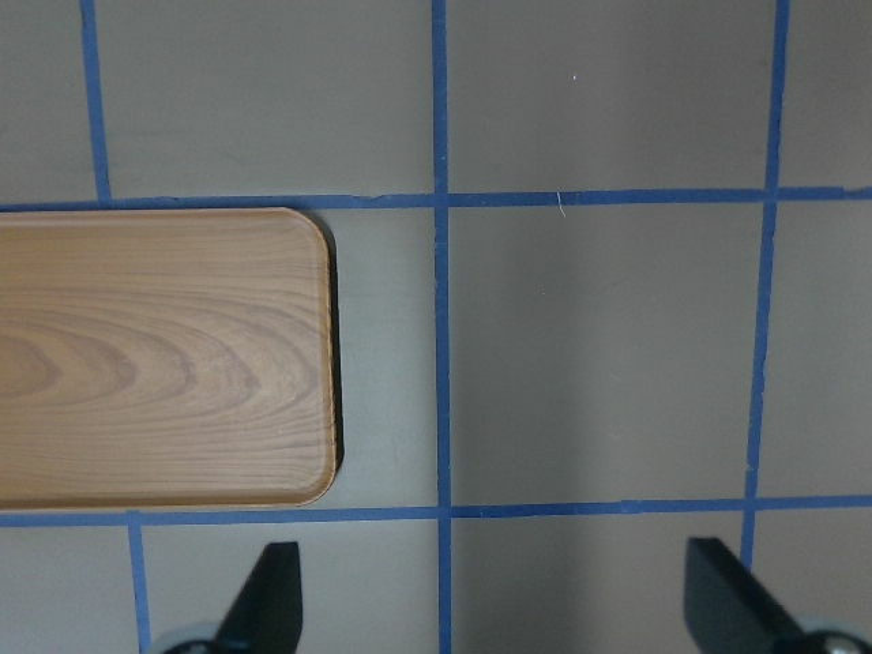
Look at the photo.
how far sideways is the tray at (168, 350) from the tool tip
left by 0.215m
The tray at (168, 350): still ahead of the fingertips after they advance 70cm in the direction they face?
no
